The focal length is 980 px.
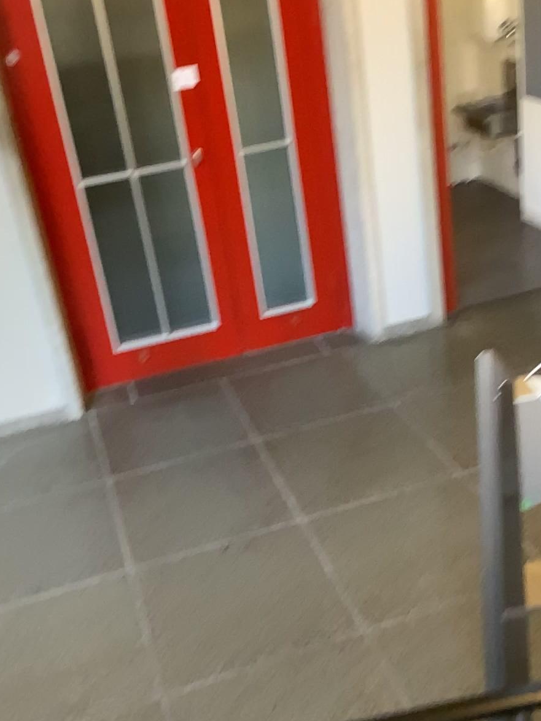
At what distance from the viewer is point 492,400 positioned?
1.91 metres

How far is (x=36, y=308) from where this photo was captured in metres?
4.65

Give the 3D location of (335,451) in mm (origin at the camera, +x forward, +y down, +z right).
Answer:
(4209, 393, 280)

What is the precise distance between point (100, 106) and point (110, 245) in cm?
67

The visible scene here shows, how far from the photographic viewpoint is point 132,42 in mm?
4470

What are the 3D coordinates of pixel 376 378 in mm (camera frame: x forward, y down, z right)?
(4801, 87, 523)

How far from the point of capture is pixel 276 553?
11.8 ft

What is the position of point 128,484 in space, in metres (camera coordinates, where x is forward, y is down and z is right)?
(4.21, 0.53, -0.61)

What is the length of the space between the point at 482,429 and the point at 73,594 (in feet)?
6.90

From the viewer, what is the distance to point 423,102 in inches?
188

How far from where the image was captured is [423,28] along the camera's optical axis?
15.2ft

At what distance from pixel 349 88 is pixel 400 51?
0.29 metres

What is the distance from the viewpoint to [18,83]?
434 cm

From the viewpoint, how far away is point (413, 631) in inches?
123

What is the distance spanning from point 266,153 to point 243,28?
604 mm

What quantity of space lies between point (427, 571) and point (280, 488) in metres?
0.82

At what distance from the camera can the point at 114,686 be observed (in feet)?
10.2
